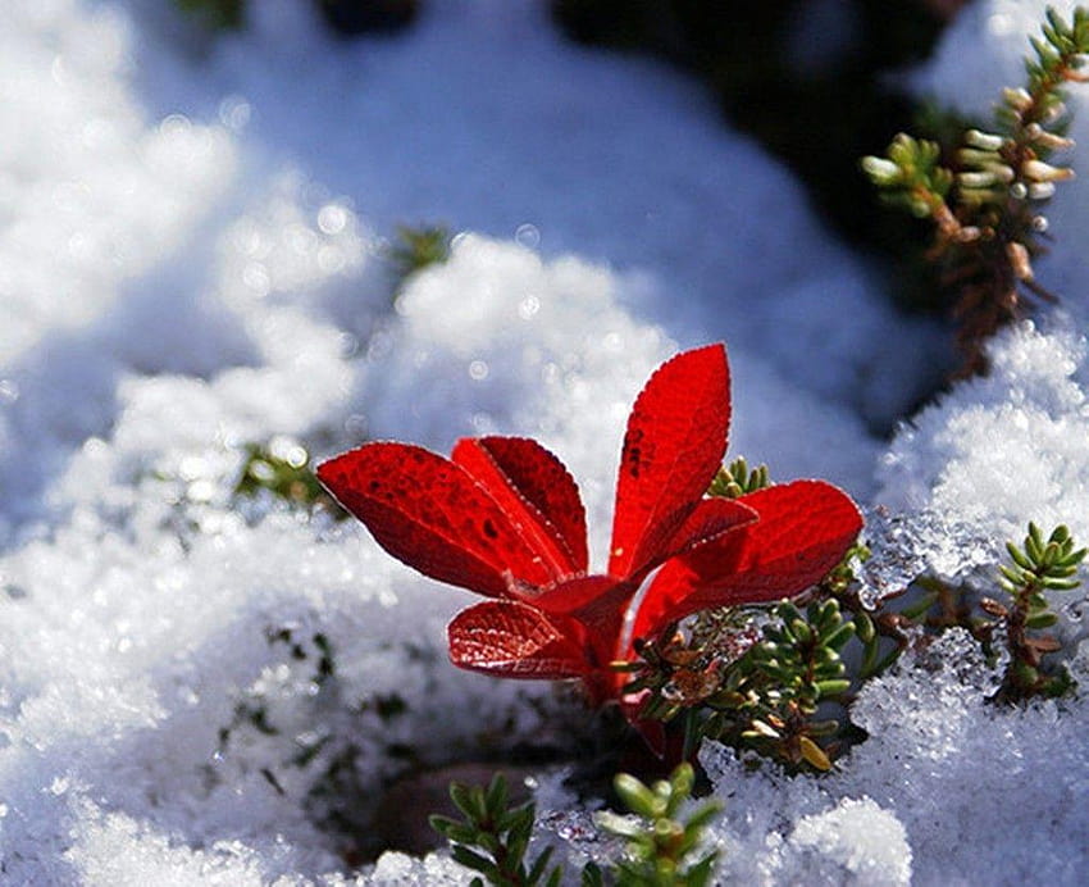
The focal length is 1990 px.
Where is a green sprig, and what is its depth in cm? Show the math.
Pixel: (1034, 610)
Edges: (1024, 699), (1039, 528)
Size in pixels = sqrt((1039 - 1024)^2 + (699 - 528)^2) = 172 px
Real size ≈ 2.0 cm
Distance from the camera = focal length * real size / size in pixels = 1990 * 2.0 / 172 = 23.1 cm
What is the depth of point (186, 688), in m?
0.27
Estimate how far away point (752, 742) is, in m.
0.23
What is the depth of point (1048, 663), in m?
0.24
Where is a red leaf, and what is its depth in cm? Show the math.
Pixel: (668, 455)
Edges: (624, 576), (711, 345)
Size in pixels = sqrt((711 - 624)^2 + (576 - 345)^2) = 247 px
Real size ≈ 2.9 cm
Distance from the camera = focal length * real size / size in pixels = 1990 * 2.9 / 247 = 23.4 cm
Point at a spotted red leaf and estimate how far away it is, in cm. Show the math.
Pixel: (433, 517)
Edges: (336, 458), (543, 583)
Size in pixels = sqrt((543 - 336)^2 + (583 - 458)^2) = 242 px
Real size ≈ 2.9 cm
Distance from the camera = focal length * real size / size in pixels = 1990 * 2.9 / 242 = 23.8 cm
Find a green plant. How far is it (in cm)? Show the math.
Pixel: (755, 682)
Edges: (629, 690), (873, 644)
Size in pixels = sqrt((873 - 629)^2 + (690 - 644)^2) = 248 px
Real size ≈ 2.9 cm
Distance from the camera = focal length * real size / size in pixels = 1990 * 2.9 / 248 = 23.3 cm
